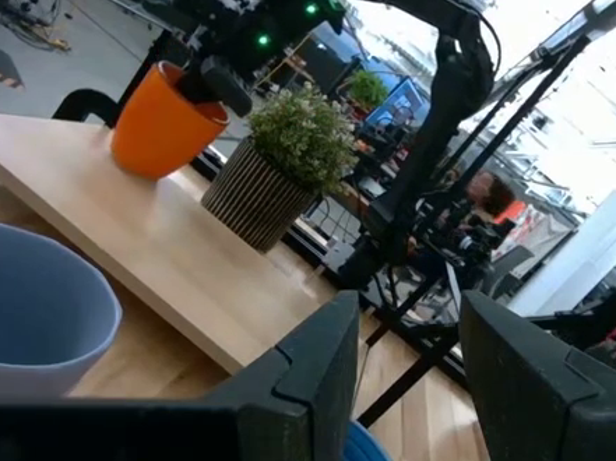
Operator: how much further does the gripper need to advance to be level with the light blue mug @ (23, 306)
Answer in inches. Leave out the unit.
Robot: 3.7
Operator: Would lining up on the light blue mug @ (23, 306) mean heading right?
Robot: nope
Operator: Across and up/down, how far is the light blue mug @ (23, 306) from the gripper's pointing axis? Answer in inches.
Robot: 7.1 to the left, then 2.0 down
